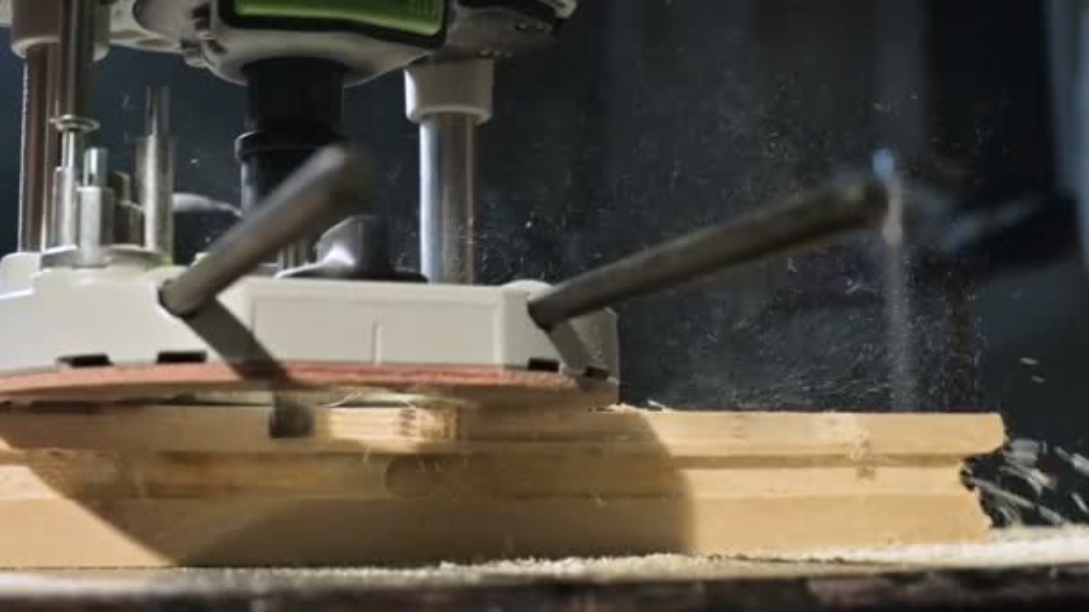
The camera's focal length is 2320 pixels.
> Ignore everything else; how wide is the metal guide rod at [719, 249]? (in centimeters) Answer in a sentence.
In reality, the metal guide rod at [719, 249] is 1.1 centimeters wide.
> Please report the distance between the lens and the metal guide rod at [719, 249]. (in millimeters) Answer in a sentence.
The camera is separated from the metal guide rod at [719, 249] by 586 millimeters.
